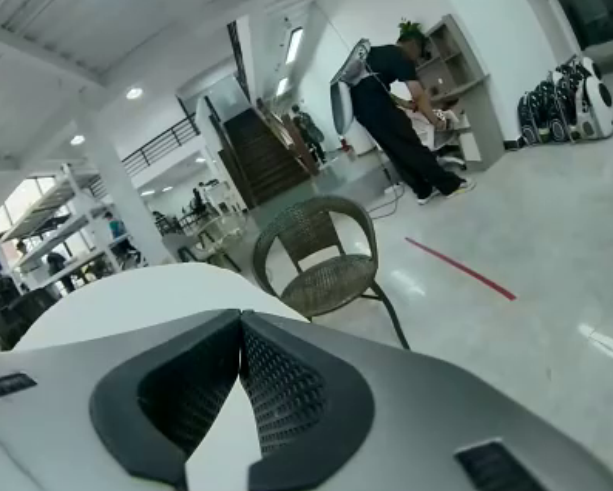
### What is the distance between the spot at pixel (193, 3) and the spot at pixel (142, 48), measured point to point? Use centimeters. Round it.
70 cm.

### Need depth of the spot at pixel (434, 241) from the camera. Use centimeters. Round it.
138 cm.

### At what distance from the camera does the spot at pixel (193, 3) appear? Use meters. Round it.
1.29 m.

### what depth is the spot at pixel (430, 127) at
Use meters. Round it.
1.75 m.

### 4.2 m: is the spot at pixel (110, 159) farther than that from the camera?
No.

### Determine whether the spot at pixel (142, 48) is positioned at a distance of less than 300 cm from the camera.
Yes.

